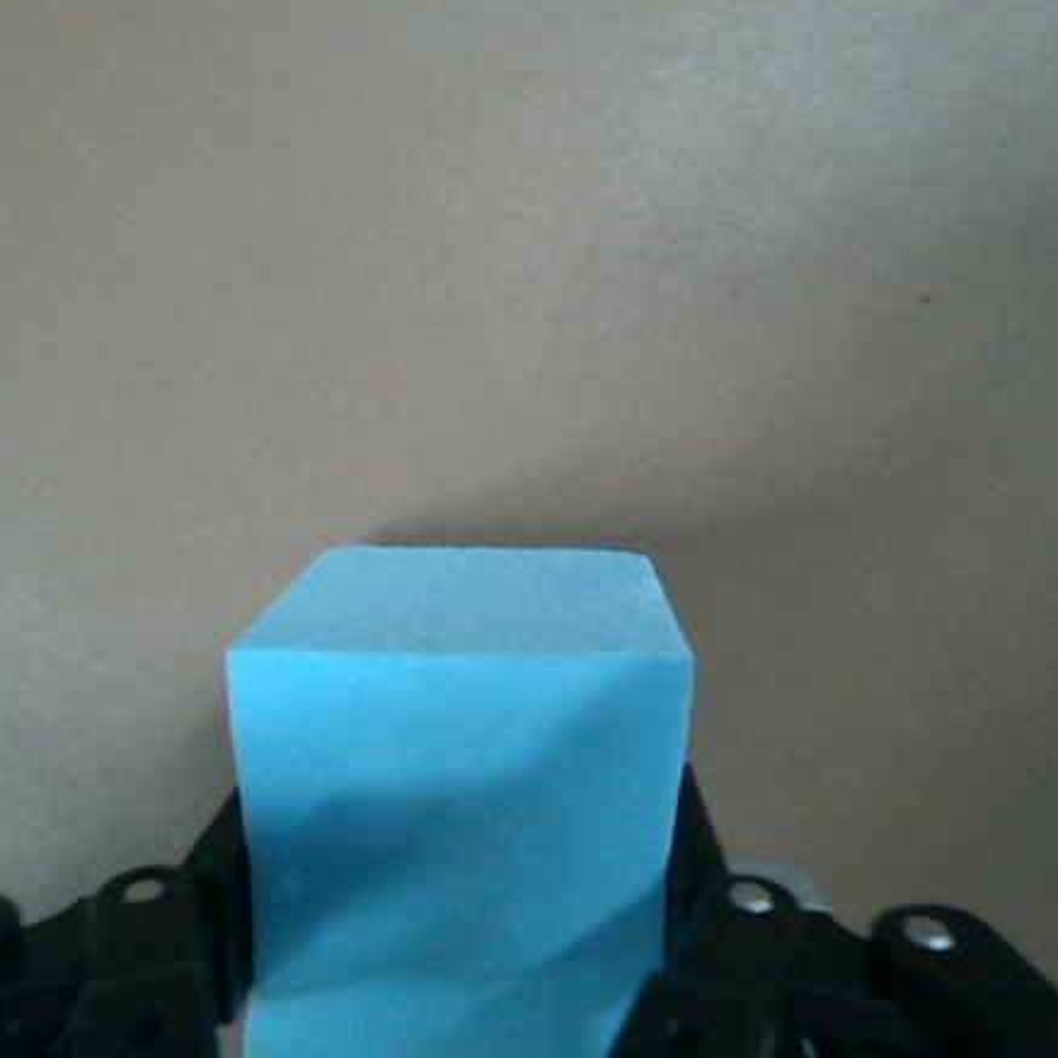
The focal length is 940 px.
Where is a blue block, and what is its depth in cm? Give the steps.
Location: (461, 720)
Opposite edges: (243, 802), (674, 802)
Span in pixels = 674 - 243 = 431 px
Real span: about 5.6 cm
Depth = focal length * real span / span in pixels = 940 * 5.6 / 431 = 12.2 cm
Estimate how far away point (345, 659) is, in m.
0.116
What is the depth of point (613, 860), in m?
0.122
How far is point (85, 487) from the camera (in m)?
0.180
